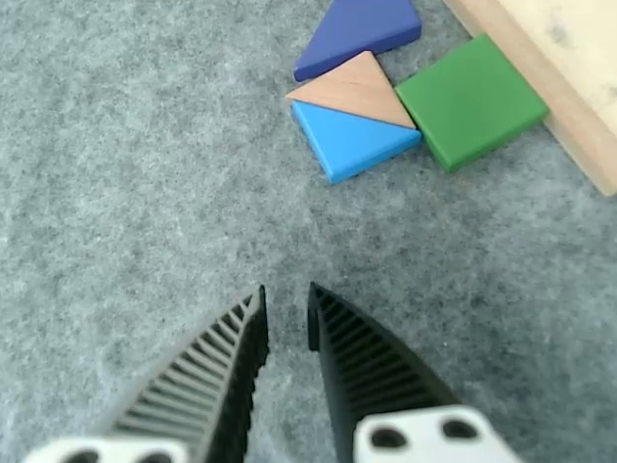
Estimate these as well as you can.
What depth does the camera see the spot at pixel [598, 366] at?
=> 5.4 in
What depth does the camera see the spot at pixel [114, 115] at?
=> 7.0 in
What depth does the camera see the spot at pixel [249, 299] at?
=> 4.8 in
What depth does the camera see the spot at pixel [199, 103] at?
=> 6.8 in
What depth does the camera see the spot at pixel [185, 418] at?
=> 3.2 in
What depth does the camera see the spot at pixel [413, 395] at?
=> 3.4 in
